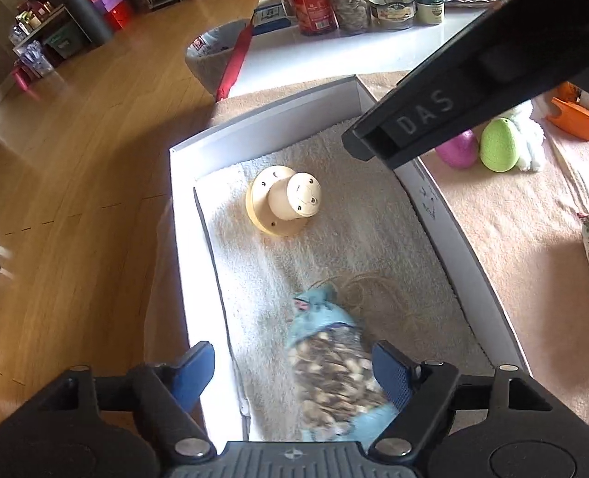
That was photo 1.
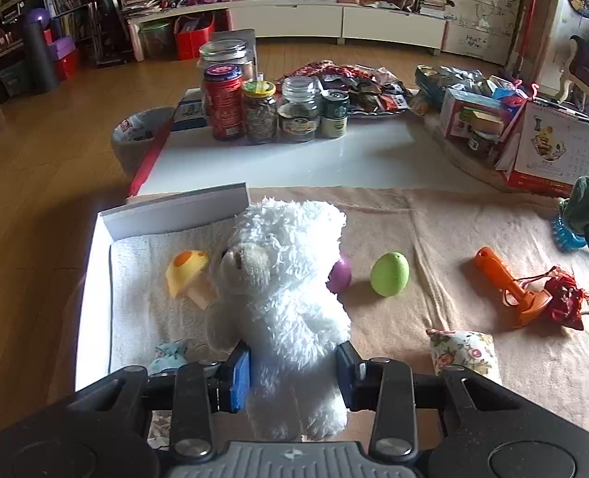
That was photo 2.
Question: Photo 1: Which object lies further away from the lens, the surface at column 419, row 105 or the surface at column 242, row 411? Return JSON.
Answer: {"answer": "surface at column 242, row 411"}

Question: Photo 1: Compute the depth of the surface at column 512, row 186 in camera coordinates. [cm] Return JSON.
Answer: {"answer_cm": 33.3}

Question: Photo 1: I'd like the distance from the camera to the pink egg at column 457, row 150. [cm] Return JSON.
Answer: {"answer_cm": 33.2}

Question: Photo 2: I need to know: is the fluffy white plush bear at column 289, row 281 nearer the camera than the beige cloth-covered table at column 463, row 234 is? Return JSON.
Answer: {"answer": true}

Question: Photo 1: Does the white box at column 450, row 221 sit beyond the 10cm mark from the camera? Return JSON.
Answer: {"answer": true}

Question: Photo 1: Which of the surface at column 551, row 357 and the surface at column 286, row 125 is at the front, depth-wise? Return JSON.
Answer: {"answer": "surface at column 551, row 357"}

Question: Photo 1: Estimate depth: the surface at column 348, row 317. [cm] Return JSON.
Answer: {"answer_cm": 24.8}

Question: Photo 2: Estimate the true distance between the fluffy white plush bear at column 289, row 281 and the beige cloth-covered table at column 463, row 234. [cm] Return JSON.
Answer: {"answer_cm": 48.5}

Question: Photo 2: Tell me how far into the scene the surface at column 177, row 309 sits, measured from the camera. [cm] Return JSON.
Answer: {"answer_cm": 39.0}

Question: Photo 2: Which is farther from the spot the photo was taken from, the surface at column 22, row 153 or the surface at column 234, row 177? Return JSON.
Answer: {"answer": "surface at column 22, row 153"}

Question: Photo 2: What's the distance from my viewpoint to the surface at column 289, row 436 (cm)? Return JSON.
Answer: {"answer_cm": 12.3}

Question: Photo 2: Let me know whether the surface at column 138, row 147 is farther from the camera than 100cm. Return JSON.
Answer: {"answer": false}

